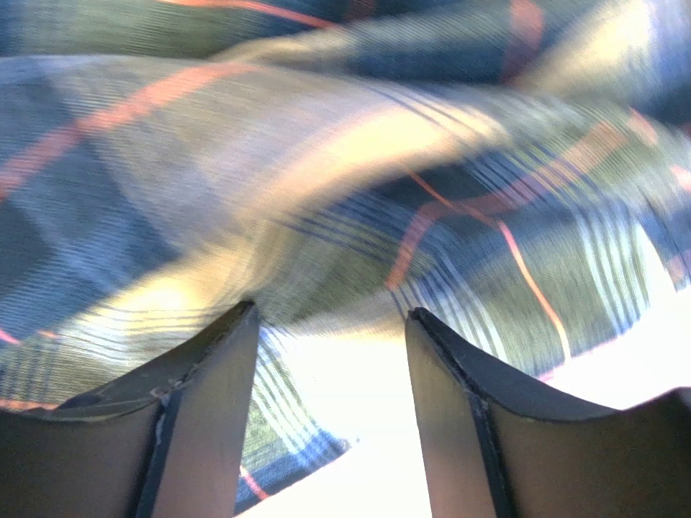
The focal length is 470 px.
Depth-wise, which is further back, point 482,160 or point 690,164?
Point 690,164
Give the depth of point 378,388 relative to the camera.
15.7 cm
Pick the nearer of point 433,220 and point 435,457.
Point 435,457
